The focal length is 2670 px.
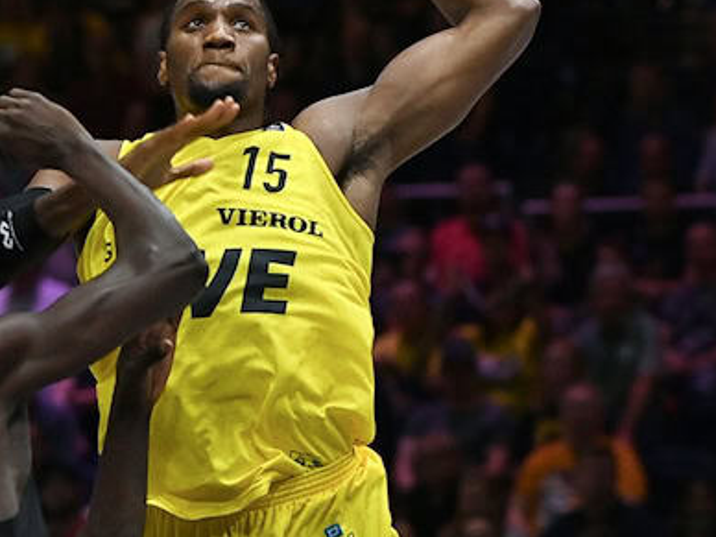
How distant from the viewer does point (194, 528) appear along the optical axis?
6437mm

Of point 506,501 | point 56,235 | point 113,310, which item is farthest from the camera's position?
point 506,501

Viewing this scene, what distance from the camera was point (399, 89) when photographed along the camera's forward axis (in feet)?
22.2

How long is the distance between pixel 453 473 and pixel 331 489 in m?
5.83

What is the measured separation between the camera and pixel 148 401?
18.5 ft

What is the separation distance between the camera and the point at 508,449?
12.8 meters

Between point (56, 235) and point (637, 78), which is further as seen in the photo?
point (637, 78)

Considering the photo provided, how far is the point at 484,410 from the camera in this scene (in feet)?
41.8

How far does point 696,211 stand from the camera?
13623 millimetres

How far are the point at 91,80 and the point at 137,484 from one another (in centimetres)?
960

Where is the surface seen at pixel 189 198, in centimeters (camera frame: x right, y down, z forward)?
(-41, -17, 656)

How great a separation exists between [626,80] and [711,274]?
1.93 metres

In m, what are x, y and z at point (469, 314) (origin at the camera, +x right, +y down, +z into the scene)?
(0.55, 0.23, 13.25)

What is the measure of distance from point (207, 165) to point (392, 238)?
25.3 ft

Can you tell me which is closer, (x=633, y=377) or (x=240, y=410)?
(x=240, y=410)

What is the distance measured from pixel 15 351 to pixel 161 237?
373mm

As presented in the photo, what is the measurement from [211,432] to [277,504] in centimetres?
24

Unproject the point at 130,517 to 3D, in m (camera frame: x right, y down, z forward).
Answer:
(-0.47, 0.51, 5.48)

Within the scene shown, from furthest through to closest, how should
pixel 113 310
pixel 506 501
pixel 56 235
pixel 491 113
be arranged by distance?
1. pixel 491 113
2. pixel 506 501
3. pixel 56 235
4. pixel 113 310

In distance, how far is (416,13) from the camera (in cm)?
1509

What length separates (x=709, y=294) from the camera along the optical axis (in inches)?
512

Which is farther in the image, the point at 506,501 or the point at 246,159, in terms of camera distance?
the point at 506,501

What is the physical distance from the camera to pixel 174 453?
6400 millimetres
